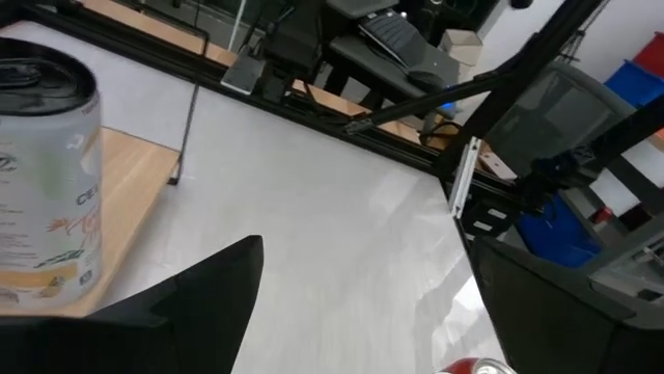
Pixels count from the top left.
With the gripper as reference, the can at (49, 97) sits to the left.
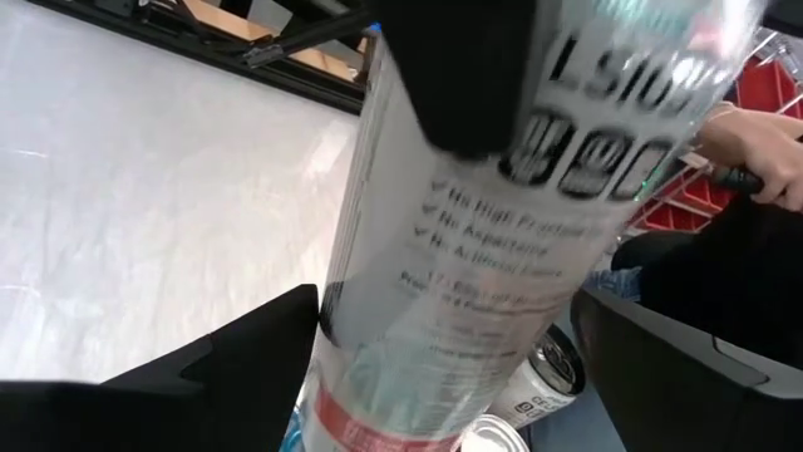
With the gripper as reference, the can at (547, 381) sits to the right.
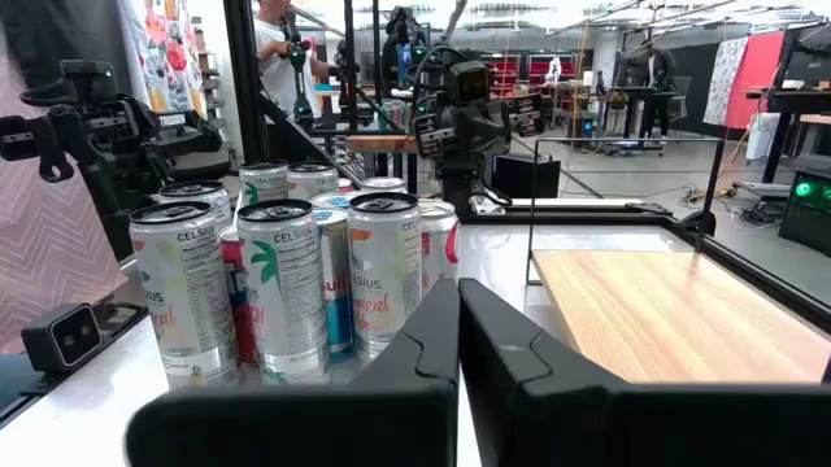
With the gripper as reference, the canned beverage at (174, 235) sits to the left.
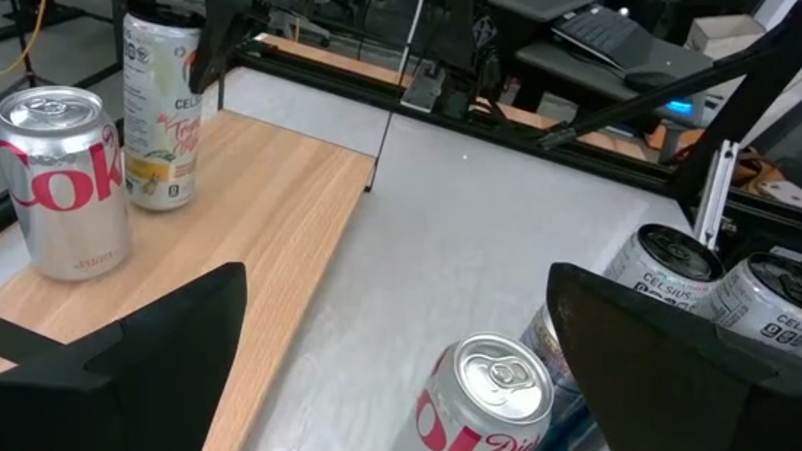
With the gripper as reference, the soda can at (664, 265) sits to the right.
